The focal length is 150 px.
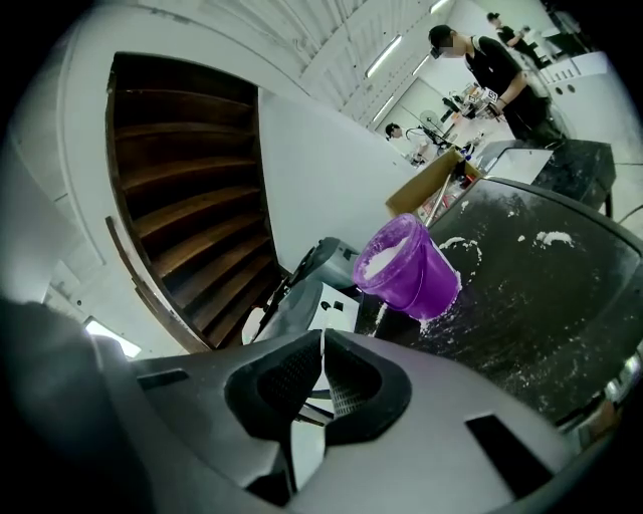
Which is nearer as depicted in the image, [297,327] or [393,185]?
[297,327]

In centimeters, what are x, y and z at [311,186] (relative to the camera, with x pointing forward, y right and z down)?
(141.3, -12.1, -68.6)

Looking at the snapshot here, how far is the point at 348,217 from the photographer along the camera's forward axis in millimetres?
1496

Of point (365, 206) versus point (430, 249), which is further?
point (365, 206)

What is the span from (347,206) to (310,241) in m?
0.582

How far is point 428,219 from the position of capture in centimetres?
66.0

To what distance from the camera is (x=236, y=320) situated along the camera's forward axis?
1367 mm

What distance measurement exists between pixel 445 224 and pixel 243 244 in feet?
5.291

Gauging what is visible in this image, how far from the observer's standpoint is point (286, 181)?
1429 mm

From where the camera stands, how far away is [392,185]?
124.8cm

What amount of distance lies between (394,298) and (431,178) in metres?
0.900

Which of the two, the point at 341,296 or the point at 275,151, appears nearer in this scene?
the point at 341,296

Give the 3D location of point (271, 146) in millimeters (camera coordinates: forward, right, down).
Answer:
(1260, -517, -1084)

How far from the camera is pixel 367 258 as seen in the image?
0.358 m

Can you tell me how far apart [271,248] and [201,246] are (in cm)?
95.0

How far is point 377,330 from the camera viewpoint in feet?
1.217

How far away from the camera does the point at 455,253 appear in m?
0.290
